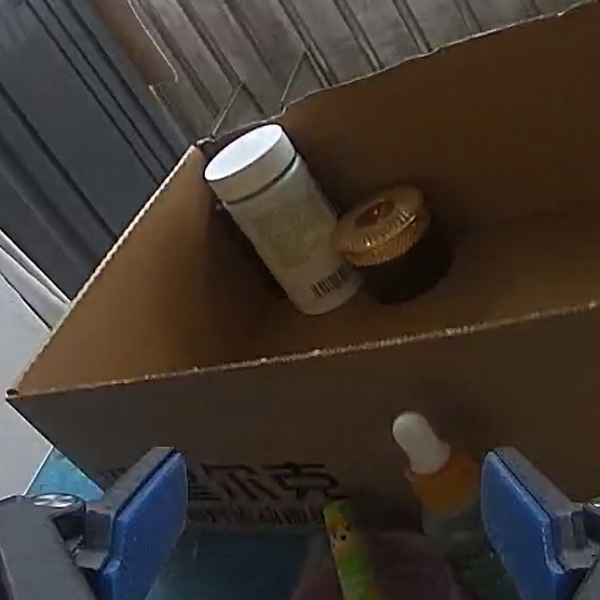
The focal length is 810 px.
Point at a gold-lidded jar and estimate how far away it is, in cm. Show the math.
Pixel: (393, 240)
Endpoints: (368, 198), (417, 296)
Apparent size = sqrt((417 - 368)**2 + (296 - 198)**2) = 110 px
Actual size ~ 6.3 cm
Depth = focal length * actual size / apparent size = 810 * 6.3 / 110 = 46.4 cm
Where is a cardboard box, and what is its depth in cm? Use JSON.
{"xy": [585, 332], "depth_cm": 20.7}
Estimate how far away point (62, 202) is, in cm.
129.6
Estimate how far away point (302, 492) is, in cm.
31.8
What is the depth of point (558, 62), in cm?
37.4
